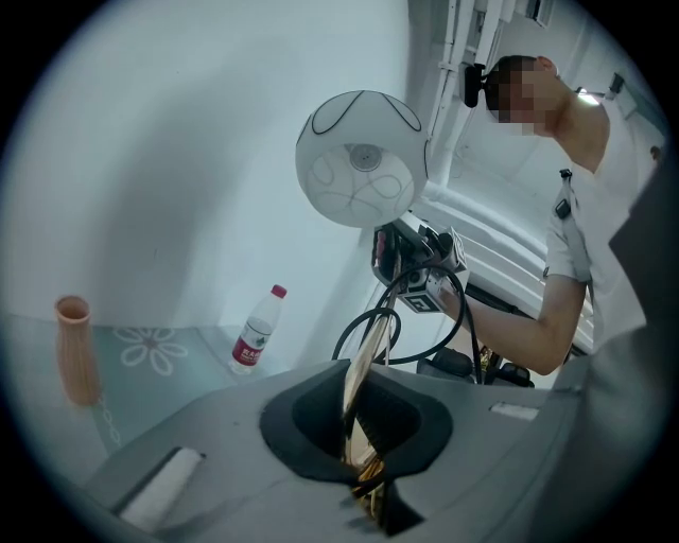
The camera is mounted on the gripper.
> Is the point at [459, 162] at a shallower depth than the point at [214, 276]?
No.
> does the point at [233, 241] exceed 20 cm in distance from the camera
Yes.
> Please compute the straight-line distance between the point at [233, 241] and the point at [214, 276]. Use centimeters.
10.2
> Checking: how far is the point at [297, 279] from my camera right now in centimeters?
76.8
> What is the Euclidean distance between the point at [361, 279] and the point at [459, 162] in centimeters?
187.7
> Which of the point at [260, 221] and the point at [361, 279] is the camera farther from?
point at [361, 279]
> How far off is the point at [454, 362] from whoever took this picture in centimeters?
87.8
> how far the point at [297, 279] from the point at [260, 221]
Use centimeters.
39.7
